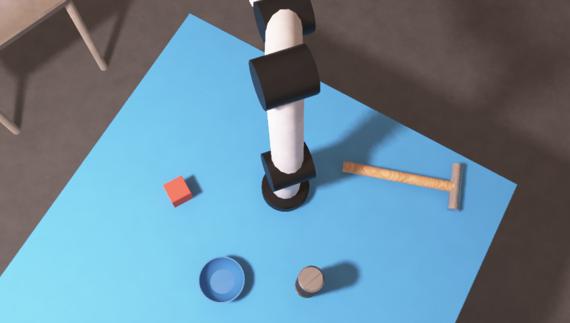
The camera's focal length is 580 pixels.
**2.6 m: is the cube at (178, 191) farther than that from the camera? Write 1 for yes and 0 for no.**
0

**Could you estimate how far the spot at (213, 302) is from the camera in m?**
Roughly 1.22 m.

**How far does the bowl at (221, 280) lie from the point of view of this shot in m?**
Roughly 1.27 m.

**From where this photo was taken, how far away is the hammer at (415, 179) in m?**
Roughly 1.33 m.

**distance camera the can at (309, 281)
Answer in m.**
Roughly 1.14 m.

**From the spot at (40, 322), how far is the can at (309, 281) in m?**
Roughly 0.58 m.

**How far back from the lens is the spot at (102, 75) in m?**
Roughly 2.13 m.

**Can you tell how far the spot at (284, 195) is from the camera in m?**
Roughly 1.27 m.

